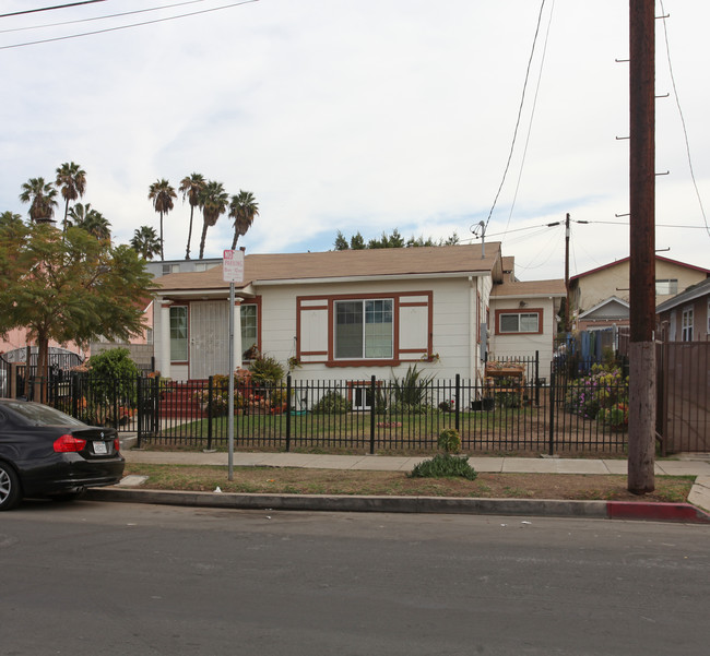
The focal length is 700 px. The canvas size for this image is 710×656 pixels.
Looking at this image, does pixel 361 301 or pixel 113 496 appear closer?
pixel 113 496

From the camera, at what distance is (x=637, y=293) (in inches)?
356

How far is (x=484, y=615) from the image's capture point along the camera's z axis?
5.05 m

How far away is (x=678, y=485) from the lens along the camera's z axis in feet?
31.3

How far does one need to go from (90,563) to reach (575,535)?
4.96 m

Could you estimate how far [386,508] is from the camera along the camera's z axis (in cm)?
914

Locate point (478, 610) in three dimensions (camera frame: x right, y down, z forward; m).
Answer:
(0.91, 2.07, 5.14)

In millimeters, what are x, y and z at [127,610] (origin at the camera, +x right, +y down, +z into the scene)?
(-1651, 2051, 5102)

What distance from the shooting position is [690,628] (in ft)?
15.7

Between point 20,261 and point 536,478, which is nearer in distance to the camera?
point 536,478

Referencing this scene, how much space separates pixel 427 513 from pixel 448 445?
3.23m

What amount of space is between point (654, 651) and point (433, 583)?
1.89m

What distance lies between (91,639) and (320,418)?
1317cm

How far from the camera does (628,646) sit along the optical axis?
14.6ft

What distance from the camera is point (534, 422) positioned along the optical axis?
16078 millimetres

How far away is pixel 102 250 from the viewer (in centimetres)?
1323

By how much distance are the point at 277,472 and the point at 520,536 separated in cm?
469

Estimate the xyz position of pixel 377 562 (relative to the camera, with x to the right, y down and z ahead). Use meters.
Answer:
(0.21, 2.17, 6.50)

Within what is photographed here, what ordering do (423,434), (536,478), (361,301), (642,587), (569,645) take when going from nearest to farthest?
(569,645) → (642,587) → (536,478) → (423,434) → (361,301)

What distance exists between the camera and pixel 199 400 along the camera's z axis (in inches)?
620

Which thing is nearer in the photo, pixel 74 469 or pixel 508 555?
pixel 508 555

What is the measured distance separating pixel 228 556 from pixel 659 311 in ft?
72.9

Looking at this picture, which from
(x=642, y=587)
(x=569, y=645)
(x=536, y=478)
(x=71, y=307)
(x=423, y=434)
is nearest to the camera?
(x=569, y=645)
